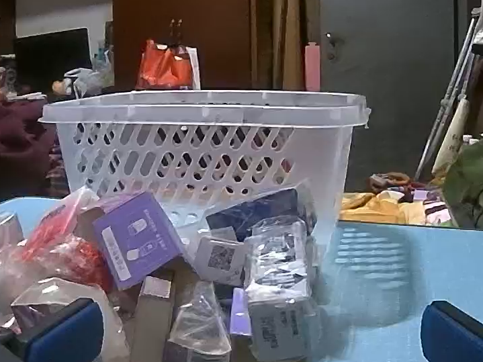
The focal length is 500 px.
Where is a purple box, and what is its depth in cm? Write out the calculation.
Position in the image: (136, 235)
Edge pixels: (104, 251), (168, 219)
Apparent size = sqrt((168 - 104)^2 + (251 - 219)^2) = 72 px
True size: about 3.9 cm
Distance = focal length * true size / apparent size = 500 * 3.9 / 72 = 27.1 cm
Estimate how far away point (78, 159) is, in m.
0.419
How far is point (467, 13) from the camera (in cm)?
249.0
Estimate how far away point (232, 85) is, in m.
2.497
